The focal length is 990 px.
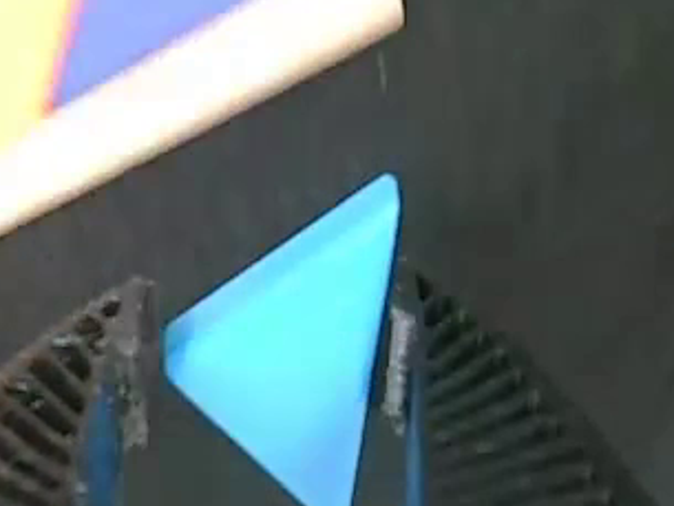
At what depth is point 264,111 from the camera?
0.17 meters

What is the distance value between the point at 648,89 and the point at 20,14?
0.361 ft

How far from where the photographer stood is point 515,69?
0.574 feet

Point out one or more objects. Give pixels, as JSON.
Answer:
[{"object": "small blue triangle", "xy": [301, 343]}]

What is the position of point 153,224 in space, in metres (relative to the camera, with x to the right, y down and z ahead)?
(-0.033, -0.005, 0.175)

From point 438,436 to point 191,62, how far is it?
8.5 cm

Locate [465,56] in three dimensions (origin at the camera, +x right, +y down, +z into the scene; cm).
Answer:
(2.2, -3.4, 17.2)

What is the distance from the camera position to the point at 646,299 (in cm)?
20.0

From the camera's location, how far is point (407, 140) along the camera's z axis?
177 millimetres

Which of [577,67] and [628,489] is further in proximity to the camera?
[577,67]

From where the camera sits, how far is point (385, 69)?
0.17 m

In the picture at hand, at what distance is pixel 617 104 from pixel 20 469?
0.13 meters

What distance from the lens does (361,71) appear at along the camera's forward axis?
0.558 feet

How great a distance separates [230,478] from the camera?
0.20 m

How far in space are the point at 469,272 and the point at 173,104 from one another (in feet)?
0.21

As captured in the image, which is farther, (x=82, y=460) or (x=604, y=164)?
(x=604, y=164)

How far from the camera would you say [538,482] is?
99 millimetres
